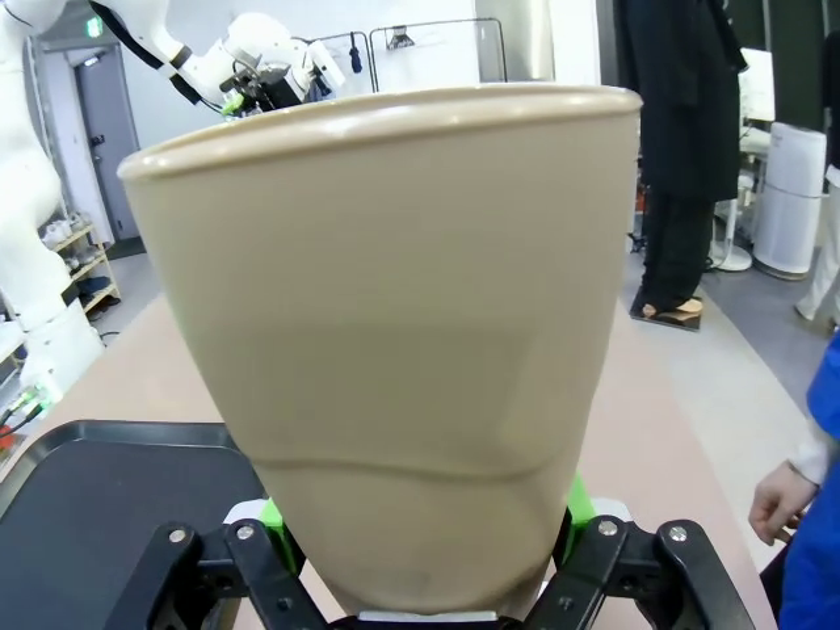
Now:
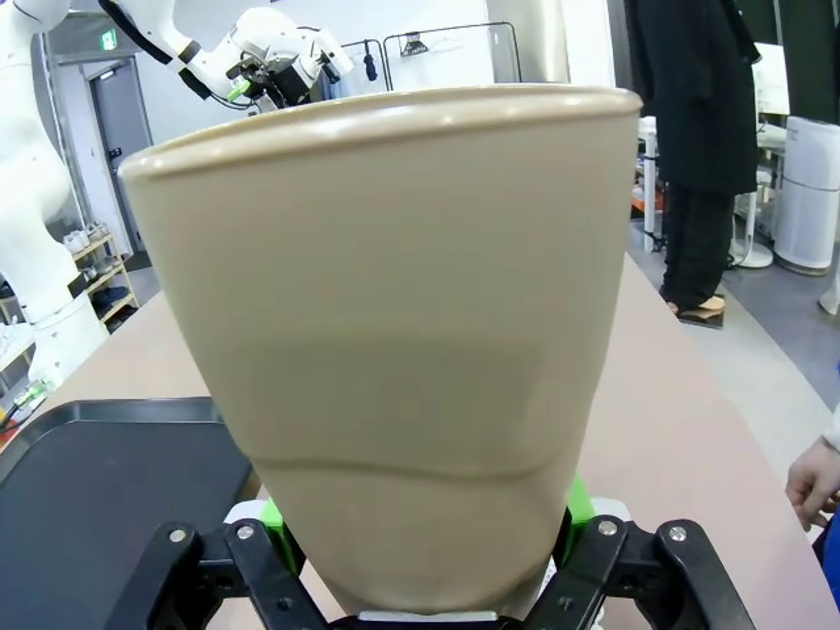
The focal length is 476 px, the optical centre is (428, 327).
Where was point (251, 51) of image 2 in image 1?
[243, 60]
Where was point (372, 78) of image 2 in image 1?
[357, 70]
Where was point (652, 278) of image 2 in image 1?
[631, 279]
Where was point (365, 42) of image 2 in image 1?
[351, 34]
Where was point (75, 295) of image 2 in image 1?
[68, 303]
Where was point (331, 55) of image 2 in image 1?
[323, 68]
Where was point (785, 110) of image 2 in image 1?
[770, 116]
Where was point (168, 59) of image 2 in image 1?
[159, 64]
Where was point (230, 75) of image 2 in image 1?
[223, 88]
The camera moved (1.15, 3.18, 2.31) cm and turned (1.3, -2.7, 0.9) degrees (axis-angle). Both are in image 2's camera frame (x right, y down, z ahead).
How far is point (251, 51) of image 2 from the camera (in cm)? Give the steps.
Same point in image 1: (243, 60)
Lens distortion: too large to triangulate
Estimated depth ≈ 62.7 cm
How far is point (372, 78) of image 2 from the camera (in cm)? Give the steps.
Same point in image 1: (357, 70)
Lens distortion: too large to triangulate
Estimated depth ≈ 330.2 cm
